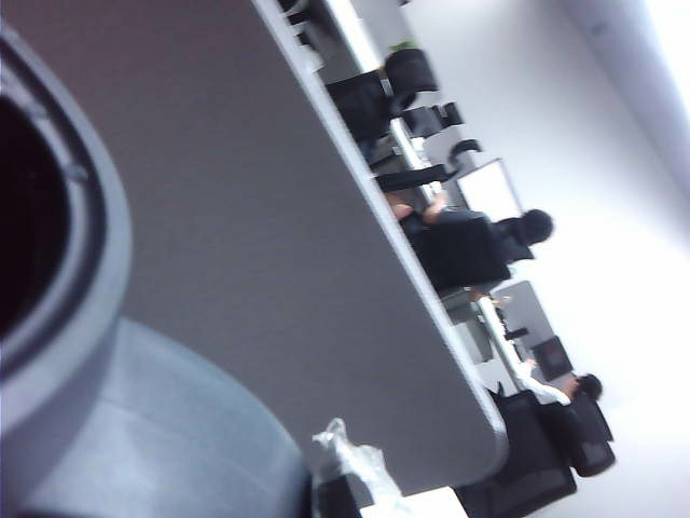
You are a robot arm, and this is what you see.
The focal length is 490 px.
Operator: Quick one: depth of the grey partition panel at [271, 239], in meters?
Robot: Approximately 0.305 m.
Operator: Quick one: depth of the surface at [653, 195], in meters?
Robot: Approximately 3.728 m.
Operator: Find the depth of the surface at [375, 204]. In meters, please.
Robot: Approximately 0.302 m.
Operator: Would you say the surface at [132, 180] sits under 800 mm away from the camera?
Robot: Yep.
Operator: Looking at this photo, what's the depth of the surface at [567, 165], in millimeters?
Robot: Approximately 3910 mm.
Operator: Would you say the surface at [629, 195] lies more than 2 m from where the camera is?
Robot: Yep.
